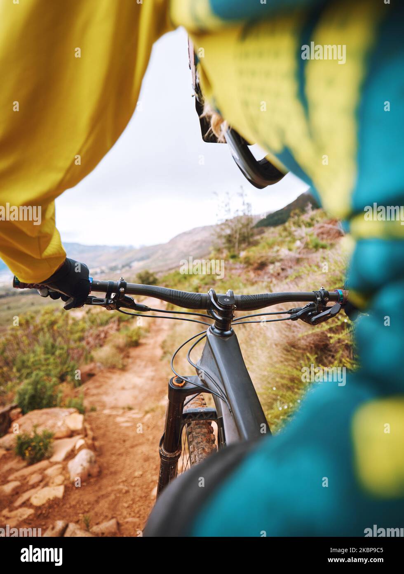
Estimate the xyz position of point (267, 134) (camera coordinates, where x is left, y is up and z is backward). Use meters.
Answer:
(-0.10, 0.22, -0.45)

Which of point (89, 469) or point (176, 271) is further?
point (176, 271)

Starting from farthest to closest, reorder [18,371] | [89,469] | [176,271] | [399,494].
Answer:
[176,271]
[18,371]
[89,469]
[399,494]

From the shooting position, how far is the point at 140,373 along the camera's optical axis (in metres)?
6.02

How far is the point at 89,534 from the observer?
250cm

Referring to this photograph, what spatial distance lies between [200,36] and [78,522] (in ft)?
11.7

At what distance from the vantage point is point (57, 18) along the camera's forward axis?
46 cm

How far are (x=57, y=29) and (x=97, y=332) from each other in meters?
7.66

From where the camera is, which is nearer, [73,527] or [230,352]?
[230,352]

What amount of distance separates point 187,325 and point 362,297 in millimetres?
6558

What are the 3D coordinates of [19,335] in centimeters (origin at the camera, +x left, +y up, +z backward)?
(358, -96, -600)

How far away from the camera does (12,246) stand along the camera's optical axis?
743mm

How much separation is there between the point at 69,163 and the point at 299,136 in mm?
384

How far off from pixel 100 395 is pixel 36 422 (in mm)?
1254

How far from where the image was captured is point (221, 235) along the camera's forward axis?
10.5 m

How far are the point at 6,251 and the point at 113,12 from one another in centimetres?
57

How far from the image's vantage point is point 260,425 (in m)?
1.04

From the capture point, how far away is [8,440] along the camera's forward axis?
3619mm

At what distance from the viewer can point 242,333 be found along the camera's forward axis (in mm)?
4562

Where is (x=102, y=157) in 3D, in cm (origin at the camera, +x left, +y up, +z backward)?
(19, 25, -60)

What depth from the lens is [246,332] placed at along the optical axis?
4.49 metres

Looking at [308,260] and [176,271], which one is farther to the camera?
[176,271]

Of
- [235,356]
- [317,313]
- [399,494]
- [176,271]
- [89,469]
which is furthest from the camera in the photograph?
[176,271]
